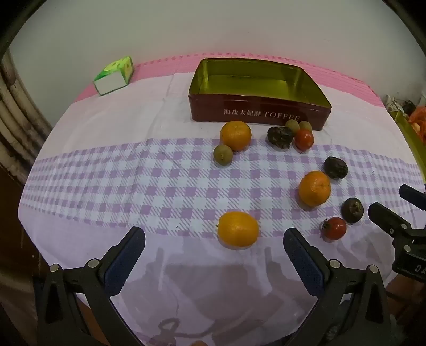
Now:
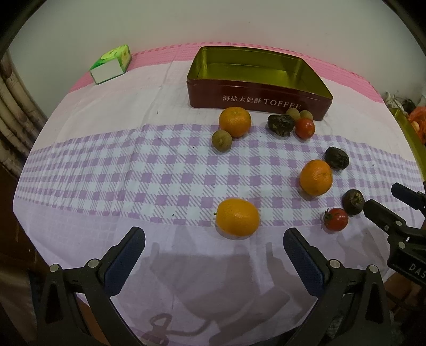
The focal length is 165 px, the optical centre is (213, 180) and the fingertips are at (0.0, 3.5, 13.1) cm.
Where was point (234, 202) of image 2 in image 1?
[234, 214]
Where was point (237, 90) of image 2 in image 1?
[237, 103]
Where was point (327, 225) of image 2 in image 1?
[326, 234]
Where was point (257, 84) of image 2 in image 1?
[257, 97]
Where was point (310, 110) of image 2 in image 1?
[309, 120]
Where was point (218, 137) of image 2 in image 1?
[219, 152]
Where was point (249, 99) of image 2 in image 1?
[249, 112]
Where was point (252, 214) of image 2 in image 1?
[252, 226]
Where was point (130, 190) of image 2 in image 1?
[136, 202]
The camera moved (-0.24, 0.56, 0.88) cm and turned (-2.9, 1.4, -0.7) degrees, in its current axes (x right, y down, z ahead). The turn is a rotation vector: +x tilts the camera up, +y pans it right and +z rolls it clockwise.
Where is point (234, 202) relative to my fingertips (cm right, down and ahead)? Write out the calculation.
In image 1: (234, 214)
Lens distortion: small
With the camera's turn undone = (234, 214) rotated by (2.9, -1.4, 0.7) degrees = (229, 206)
Parallax in x = 229 − 234 = -5 px, too small to triangulate
Estimated depth ≈ 14.4 cm
Right of the camera = (x − centre x) × depth ÷ focal length = (234 − 213) × 14.4 ÷ 165 = 1.8 cm
Down from the camera = (y − centre y) × depth ÷ focal length = (202 − 180) × 14.4 ÷ 165 = 1.9 cm
Offset = (right, down, depth) − fingertips = (1.8, 1.9, 14.4) − (0.0, 3.5, 13.1) = (1.8, -1.6, 1.3) cm
Would the fingertips close on that exact spot? no
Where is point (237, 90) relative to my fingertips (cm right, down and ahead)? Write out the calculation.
In image 1: (237, 103)
Lens distortion: too large to triangulate
Estimated depth ≈ 19.9 cm
Right of the camera ≈ 3.2 cm
Down from the camera ≈ -12.3 cm
Offset = (right, down, depth) − fingertips = (3.2, -12.3, 19.9) − (0.0, 3.5, 13.1) = (3.2, -15.8, 6.8) cm
Would the fingertips close on that exact spot? no
